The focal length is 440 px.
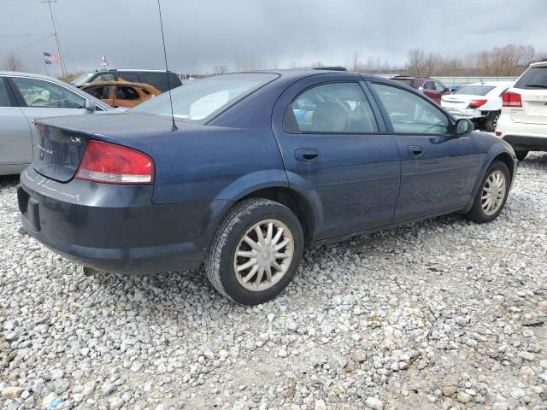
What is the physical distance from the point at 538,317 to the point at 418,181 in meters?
1.30

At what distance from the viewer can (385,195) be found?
3.42 metres

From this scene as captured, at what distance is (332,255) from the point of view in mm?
3744

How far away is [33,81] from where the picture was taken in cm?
585

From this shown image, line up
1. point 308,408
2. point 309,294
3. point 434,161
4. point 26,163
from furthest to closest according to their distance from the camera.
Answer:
point 26,163, point 434,161, point 309,294, point 308,408

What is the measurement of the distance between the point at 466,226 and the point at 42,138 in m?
3.88

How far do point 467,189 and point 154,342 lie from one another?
3176 mm

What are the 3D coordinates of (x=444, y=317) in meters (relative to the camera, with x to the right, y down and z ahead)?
(1.10, 0.72, 2.86)

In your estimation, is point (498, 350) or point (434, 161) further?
point (434, 161)

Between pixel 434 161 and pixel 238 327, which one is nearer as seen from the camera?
pixel 238 327

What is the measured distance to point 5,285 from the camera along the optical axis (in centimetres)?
312

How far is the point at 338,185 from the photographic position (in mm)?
3102

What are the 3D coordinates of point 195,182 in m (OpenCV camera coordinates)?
(-0.43, -0.13, 2.47)

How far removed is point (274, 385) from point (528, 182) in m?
5.85

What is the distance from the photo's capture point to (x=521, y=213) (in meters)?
5.05

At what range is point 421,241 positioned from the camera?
4.11m

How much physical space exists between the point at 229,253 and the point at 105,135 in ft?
3.16

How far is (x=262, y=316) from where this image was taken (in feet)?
9.30

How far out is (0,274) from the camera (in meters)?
3.27

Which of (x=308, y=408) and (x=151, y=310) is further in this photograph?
(x=151, y=310)

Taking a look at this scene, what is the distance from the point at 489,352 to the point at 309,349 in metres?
1.02

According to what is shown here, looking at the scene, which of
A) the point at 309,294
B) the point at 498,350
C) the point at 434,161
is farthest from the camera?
the point at 434,161

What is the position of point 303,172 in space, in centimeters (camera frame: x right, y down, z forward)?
(20, -21, 291)
